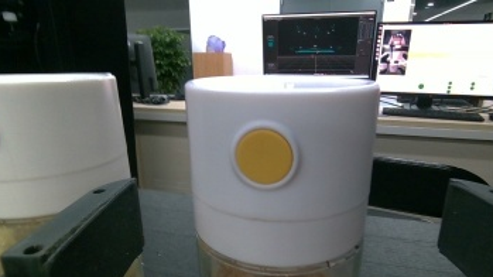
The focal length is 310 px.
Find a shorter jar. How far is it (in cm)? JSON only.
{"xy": [281, 205], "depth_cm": 7.8}
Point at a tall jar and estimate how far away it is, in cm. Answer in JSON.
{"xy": [41, 154], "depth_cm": 10.4}
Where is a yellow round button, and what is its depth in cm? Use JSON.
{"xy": [264, 156], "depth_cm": 7.4}
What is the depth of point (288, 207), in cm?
7.8
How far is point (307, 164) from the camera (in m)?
0.075
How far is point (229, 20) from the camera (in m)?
4.271
